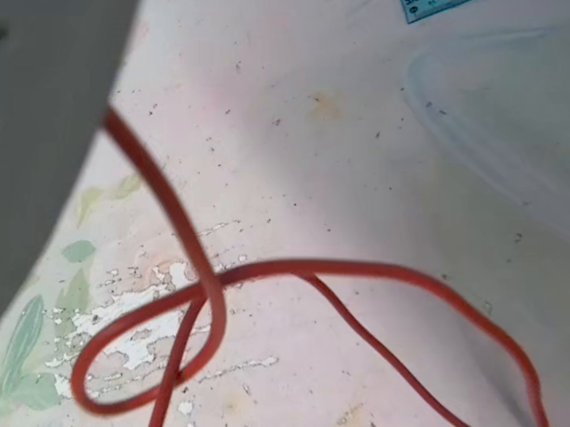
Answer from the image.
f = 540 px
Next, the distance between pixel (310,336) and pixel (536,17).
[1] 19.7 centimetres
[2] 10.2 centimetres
1

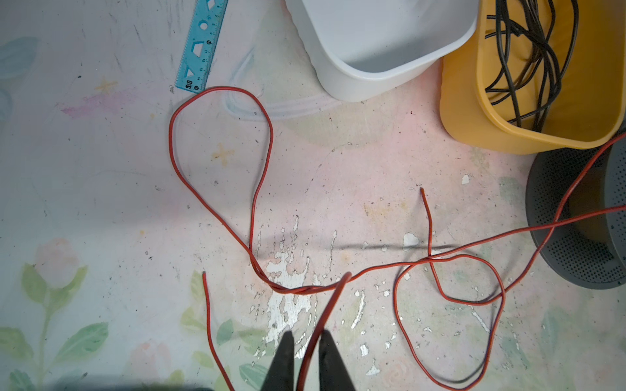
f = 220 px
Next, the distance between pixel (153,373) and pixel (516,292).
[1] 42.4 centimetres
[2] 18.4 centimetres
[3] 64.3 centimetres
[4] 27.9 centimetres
1

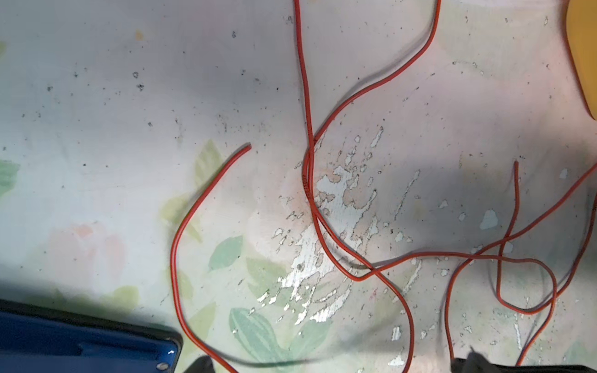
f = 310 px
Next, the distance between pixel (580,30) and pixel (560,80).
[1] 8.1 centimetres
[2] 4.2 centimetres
2

